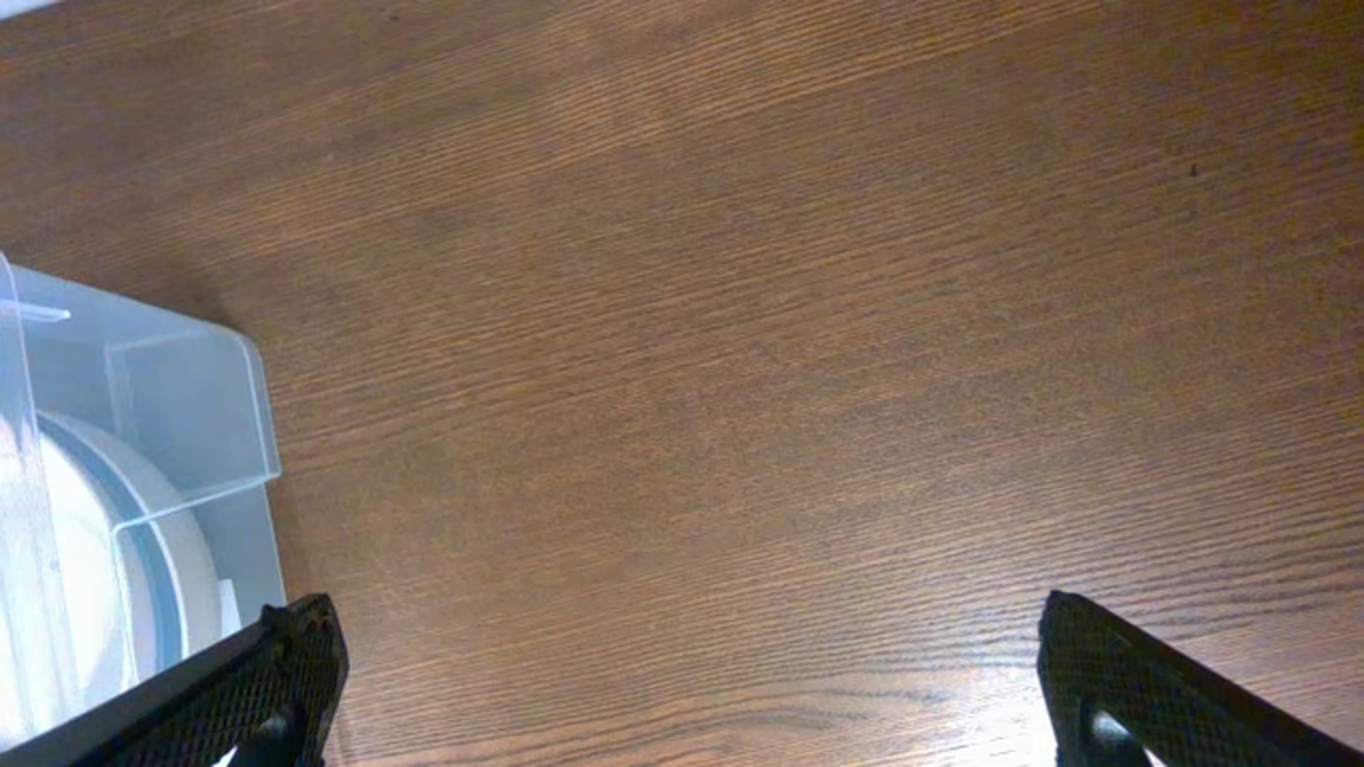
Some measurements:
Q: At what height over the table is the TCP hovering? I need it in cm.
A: 21.5
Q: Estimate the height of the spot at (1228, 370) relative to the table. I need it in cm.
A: 0.0
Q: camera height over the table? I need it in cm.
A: 31.0
